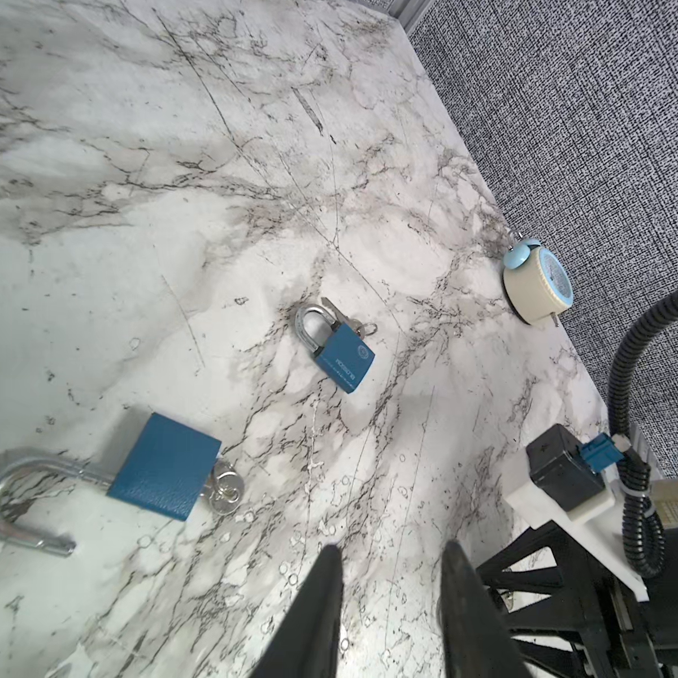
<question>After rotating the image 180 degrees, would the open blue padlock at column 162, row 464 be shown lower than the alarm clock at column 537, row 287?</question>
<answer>No.</answer>
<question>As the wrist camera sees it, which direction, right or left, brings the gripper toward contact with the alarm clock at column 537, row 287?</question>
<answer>Right.</answer>
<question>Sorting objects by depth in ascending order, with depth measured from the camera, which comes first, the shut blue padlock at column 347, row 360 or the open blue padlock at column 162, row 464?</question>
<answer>The open blue padlock.</answer>
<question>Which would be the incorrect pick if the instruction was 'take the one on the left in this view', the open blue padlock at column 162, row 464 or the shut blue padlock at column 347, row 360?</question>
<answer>The shut blue padlock.</answer>
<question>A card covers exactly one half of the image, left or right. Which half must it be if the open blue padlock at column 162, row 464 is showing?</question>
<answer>Right.</answer>
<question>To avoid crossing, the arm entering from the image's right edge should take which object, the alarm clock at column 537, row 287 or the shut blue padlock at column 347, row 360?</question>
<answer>The alarm clock.</answer>
